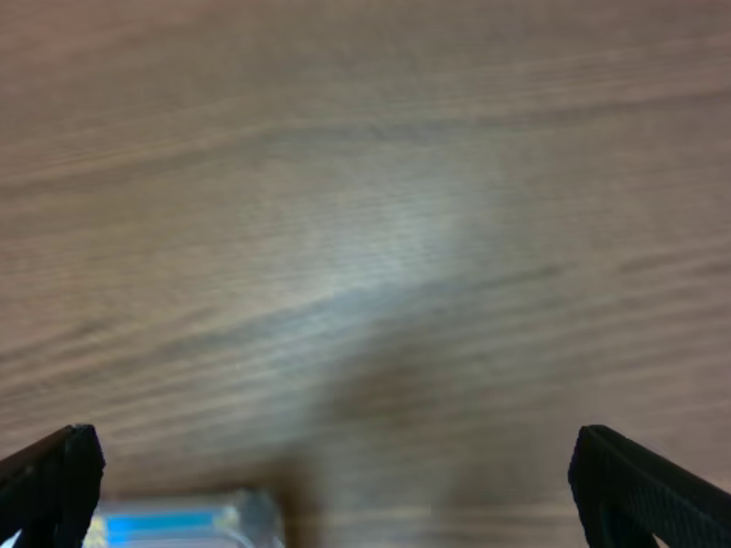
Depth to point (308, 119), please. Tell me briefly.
Seen from the camera, point (308, 119) lies at a depth of 29.1 centimetres.

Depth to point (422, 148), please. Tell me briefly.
Seen from the camera, point (422, 148) lies at a depth of 28.7 centimetres.

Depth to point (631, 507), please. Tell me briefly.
Seen from the camera, point (631, 507) lies at a depth of 7.9 centimetres.

